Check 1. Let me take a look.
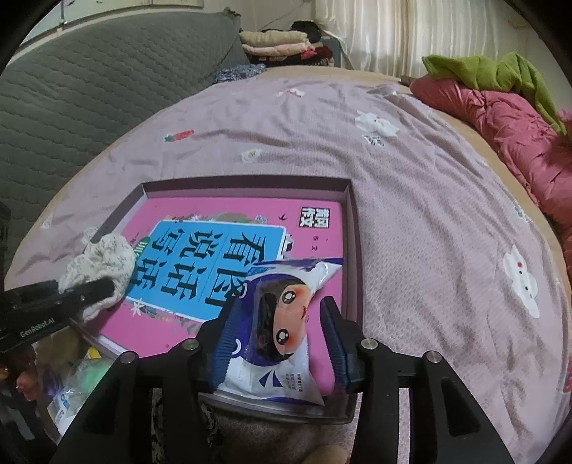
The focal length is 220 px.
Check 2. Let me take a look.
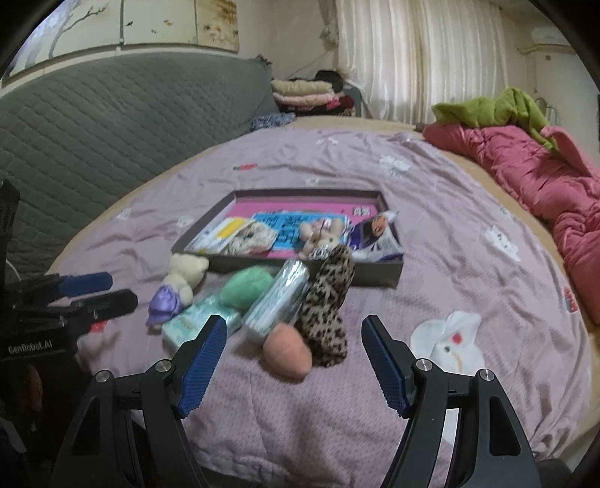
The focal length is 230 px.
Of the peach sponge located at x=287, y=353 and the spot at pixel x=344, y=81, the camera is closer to the peach sponge located at x=287, y=353.
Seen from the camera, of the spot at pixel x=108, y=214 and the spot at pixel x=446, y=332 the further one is the spot at pixel x=108, y=214.
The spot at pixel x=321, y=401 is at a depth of 6.4 in.
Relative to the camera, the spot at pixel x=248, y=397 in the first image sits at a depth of 4.3 in.
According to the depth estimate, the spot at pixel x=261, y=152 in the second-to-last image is 12.7 in from the camera.
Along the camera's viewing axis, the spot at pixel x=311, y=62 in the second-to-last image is 48.8 in out.
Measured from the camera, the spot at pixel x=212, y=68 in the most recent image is 34.6 in away.
